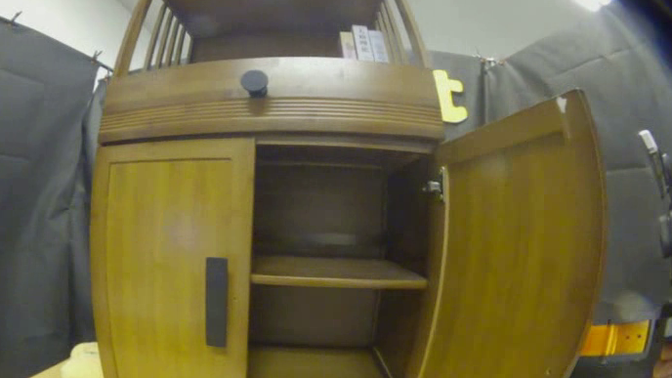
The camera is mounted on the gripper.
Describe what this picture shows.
A brown wooden cabinet stands in front of dark hanging fabric, with its right door open to show empty shelves and its left door closed.
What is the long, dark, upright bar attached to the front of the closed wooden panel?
A door handle
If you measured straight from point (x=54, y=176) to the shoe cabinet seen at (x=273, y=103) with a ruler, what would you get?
132.9 centimeters.
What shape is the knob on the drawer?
The drawer knob is round.
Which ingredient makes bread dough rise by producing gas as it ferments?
Yeast
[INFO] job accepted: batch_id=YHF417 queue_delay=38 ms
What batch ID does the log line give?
The batch ID is YHF417.
